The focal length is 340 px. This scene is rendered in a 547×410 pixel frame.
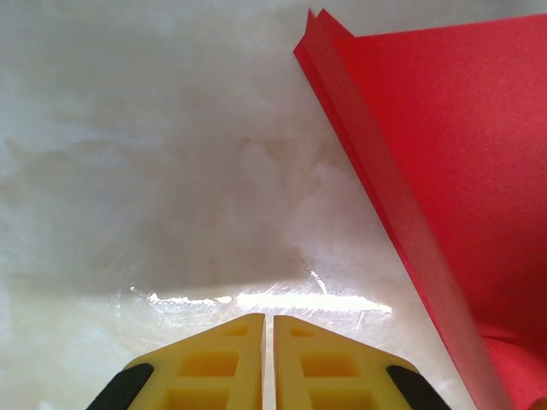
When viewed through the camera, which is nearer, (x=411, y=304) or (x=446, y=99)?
(x=446, y=99)

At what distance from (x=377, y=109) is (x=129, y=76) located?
0.224ft

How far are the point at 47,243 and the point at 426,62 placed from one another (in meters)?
0.121

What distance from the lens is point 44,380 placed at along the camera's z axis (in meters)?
0.111

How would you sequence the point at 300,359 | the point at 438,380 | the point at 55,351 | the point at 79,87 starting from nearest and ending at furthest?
the point at 300,359 → the point at 79,87 → the point at 55,351 → the point at 438,380

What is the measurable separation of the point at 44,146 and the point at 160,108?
0.110 ft

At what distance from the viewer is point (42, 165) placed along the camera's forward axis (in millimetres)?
93

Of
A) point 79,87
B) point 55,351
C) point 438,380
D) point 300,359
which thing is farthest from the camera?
point 438,380

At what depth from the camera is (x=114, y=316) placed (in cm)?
10.8

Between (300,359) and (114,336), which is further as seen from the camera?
(114,336)

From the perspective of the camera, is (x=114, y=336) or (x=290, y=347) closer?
(x=290, y=347)

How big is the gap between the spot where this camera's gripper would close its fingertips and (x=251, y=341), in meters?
0.021

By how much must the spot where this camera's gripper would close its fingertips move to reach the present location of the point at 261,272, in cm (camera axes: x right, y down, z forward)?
(-0.3, -1.3, 1.6)

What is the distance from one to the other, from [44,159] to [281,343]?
8.1 cm

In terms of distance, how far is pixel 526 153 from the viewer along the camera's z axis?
0.336ft

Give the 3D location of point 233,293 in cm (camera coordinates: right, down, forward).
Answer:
(-1.1, 2.8, 11.0)

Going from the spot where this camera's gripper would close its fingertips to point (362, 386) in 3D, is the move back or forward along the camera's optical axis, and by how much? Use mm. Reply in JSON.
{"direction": "back", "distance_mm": 35}

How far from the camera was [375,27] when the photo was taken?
3.66 inches

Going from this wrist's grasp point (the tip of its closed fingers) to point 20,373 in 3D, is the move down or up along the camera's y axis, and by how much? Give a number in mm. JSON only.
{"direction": "down", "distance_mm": 20}

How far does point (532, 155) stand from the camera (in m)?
0.103

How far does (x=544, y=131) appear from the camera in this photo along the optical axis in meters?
0.101

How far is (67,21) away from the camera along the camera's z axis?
0.277ft

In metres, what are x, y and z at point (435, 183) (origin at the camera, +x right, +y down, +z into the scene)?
(0.051, -0.008, 0.103)

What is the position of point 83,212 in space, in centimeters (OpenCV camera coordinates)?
(-5.4, 0.1, 9.8)

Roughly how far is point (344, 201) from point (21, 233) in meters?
0.097

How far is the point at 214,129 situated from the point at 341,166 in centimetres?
4.0

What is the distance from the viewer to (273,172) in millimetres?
101
